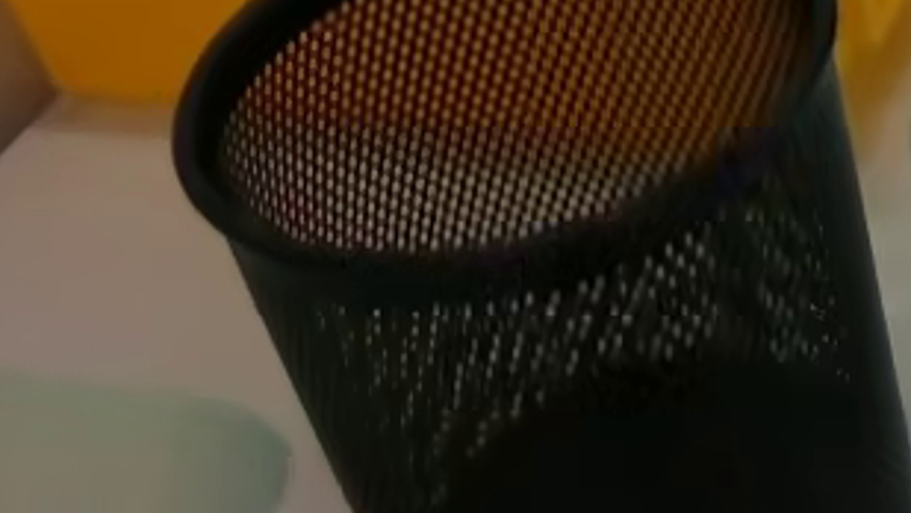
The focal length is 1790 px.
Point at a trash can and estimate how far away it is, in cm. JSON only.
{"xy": [517, 154], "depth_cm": 26.6}
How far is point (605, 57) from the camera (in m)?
0.260
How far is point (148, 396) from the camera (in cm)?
25.3
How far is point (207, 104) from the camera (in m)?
0.224
